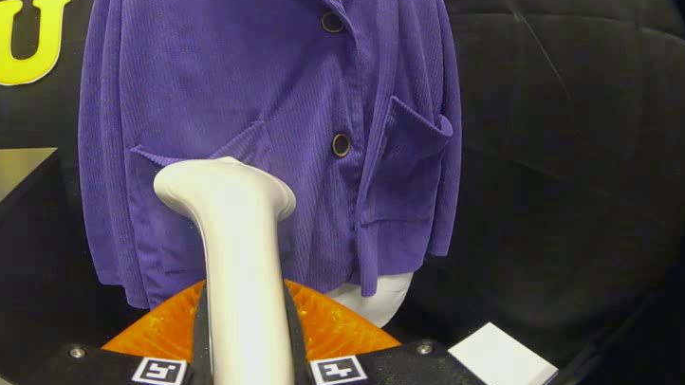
| the garment steamer at pixel <240, 289> → the purple jacket at pixel <240, 81> length | 210mm |
| distance from camera to the garment steamer at pixel <240, 289> | 115mm |
| the surface at <212, 63> z-depth | 228mm |
| depth difference (the surface at <147, 260> farther than the surface at <6, 206>) | 119mm |
| the purple jacket at pixel <240, 81> depth value | 245mm |
| the surface at <11, 77> distance to camera | 413mm |
| distance camera to the surface at <467, 82> | 727mm |
